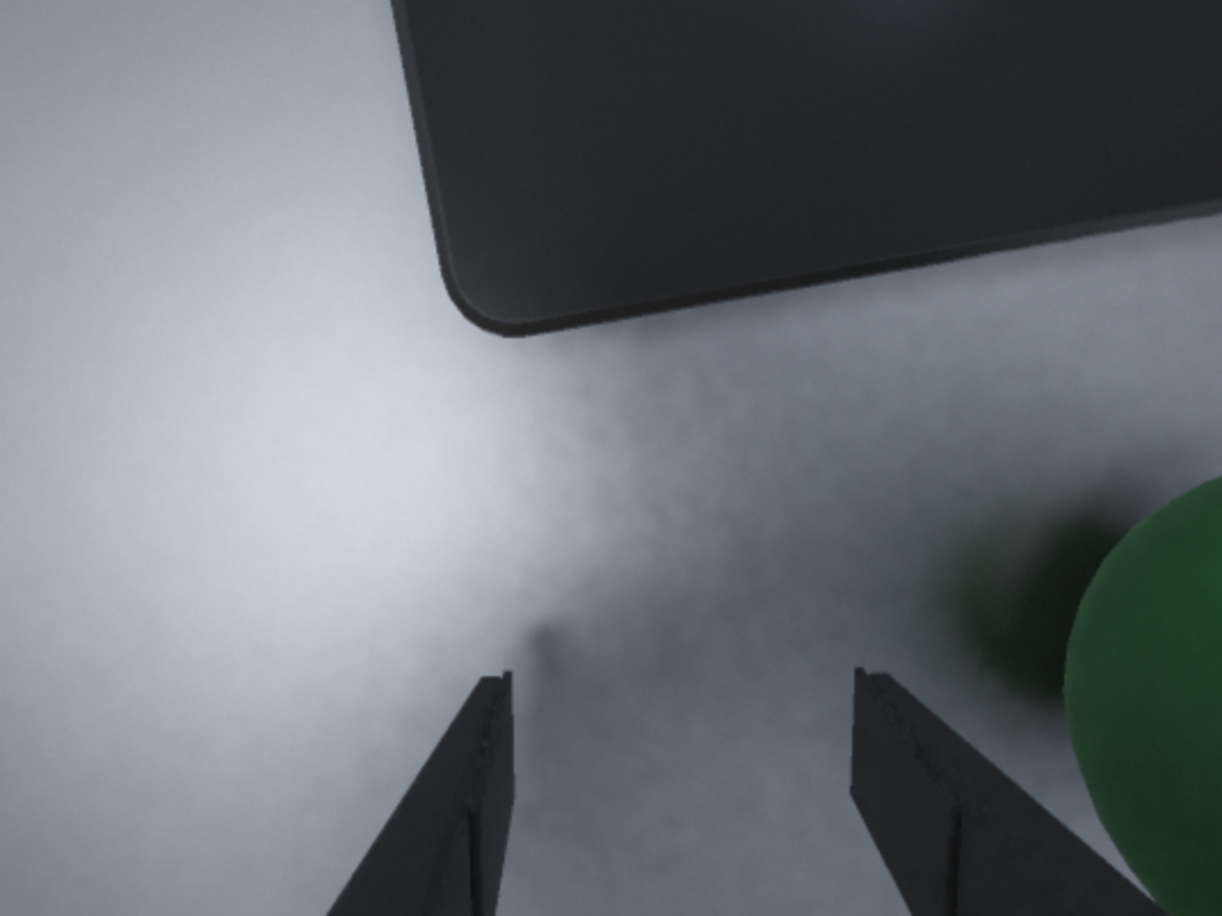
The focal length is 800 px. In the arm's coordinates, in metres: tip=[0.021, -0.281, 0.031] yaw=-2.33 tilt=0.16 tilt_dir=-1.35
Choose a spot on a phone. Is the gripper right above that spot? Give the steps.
Phone: at (843, 58)
Going straight down, the gripper lands at: (654, 671)
Error right in the image: about 0.026 m
Error up in the image: about 0.087 m
Image right, in the arm's axes = (cos(yaw), sin(yaw)) = (cos(-2.33), sin(-2.33)) = (-0.688, -0.725)
Image up, in the arm's axes = (-sin(yaw), cos(yaw)) = (0.725, -0.688)
Move = error right * image right + error up * image up = 0.026 * (-0.688, -0.725) + 0.087 * (0.725, -0.688) = (0.045, -0.079) m
New position = tip + move = (0.021, -0.281) + (0.045, -0.079) = (0.066, -0.360) m
Distance to move = sqrt(0.045^2 + (-0.079)^2) = 0.091 m
Lined up (within 0.02 m)? 0.091 >= 0.02, so no
